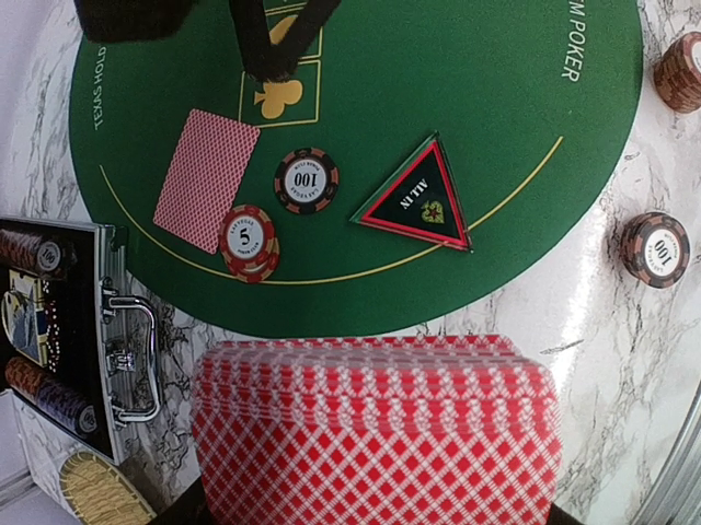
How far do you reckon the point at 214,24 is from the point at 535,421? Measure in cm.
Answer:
30.0 cm
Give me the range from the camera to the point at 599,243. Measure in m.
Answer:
0.183 m
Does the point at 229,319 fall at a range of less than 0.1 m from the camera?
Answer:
nope
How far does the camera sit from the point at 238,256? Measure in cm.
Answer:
22.2 cm
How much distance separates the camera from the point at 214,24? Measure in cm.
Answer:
22.0 cm
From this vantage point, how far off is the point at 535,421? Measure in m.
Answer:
0.047 m
